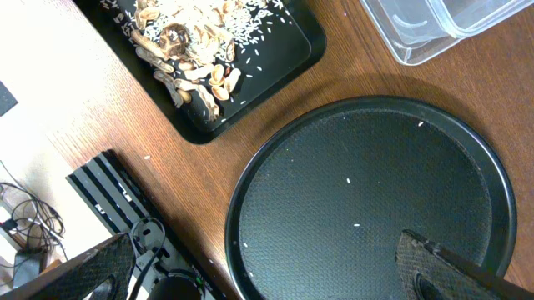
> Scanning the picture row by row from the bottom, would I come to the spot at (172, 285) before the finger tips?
Yes.
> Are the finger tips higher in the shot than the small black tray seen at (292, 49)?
No.
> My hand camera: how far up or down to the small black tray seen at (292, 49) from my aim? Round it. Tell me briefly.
Target offset 4 cm up.
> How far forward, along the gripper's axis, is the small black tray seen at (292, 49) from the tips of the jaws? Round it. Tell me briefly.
Approx. 27 cm.
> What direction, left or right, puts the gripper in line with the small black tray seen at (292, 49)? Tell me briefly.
Right.
